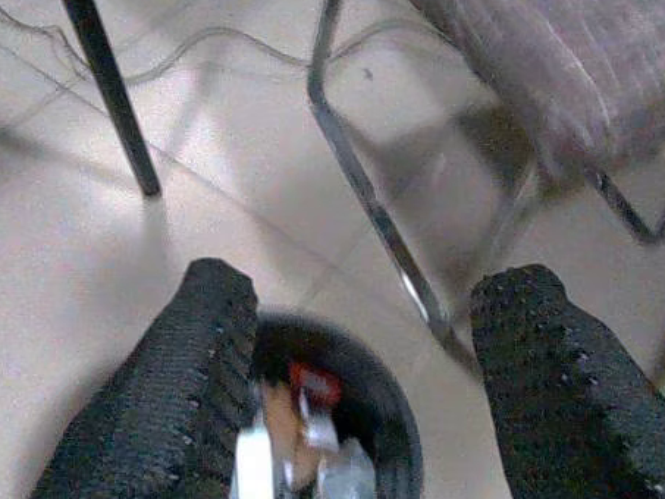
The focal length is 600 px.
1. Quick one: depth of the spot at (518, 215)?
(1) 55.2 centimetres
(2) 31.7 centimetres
(1) 55.2 centimetres
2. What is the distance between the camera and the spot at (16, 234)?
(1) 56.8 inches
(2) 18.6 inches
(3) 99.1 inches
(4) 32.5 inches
(4) 32.5 inches
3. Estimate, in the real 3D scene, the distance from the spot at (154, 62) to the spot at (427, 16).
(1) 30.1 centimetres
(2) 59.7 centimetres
(2) 59.7 centimetres
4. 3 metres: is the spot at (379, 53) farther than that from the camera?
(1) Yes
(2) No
(2) No
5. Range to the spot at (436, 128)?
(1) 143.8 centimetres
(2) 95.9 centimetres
(2) 95.9 centimetres
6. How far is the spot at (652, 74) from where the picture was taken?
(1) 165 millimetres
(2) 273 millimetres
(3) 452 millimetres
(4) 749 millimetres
(3) 452 millimetres
